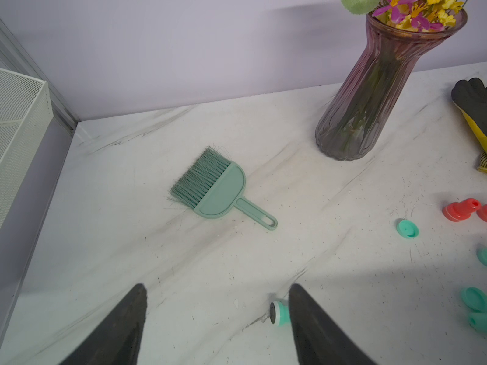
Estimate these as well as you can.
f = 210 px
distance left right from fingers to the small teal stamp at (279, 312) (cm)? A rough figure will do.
8 to the right
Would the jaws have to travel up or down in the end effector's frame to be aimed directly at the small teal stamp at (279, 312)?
down
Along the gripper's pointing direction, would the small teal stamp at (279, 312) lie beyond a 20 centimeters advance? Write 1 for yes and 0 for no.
0
